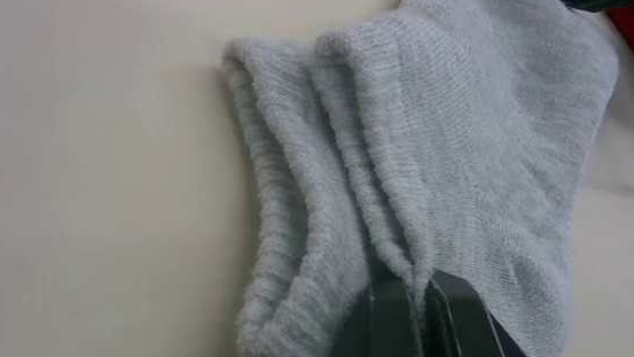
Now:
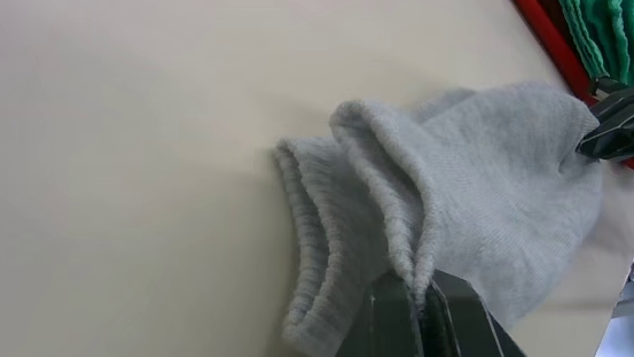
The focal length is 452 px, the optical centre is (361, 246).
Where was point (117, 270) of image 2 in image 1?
out of view
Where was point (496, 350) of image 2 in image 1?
on the gripper
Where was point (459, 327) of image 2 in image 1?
on the gripper
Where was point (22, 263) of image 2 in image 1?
out of view
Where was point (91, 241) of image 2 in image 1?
out of view
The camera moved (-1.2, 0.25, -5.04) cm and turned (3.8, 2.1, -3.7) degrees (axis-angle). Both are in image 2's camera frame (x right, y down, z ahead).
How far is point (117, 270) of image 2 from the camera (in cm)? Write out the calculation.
In image 1: out of view, so can't triangulate
Depth by eye ≈ 9.9 cm
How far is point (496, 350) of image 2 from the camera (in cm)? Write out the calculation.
In image 1: it moves with the camera, so can't triangulate
Depth by eye ≈ 6.6 cm
